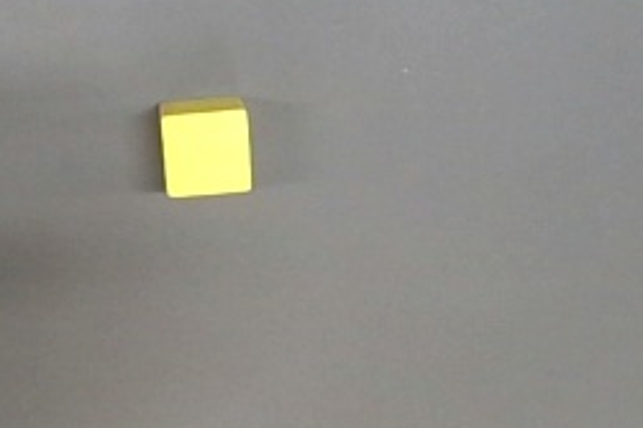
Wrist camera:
| the yellow block at (203, 134) width | 5.0 cm |
| the yellow block at (203, 134) camera range | 56.8 cm |
